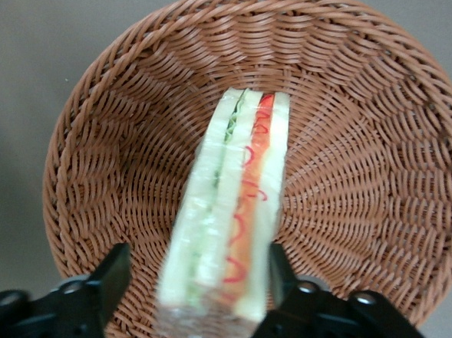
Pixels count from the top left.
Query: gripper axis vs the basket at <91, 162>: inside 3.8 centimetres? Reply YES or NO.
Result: NO
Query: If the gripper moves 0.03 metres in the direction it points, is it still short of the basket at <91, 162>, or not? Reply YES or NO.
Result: YES
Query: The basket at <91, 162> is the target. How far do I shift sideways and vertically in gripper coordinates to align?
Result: left by 8.2 centimetres, up by 4.0 centimetres
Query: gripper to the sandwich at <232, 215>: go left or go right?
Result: right
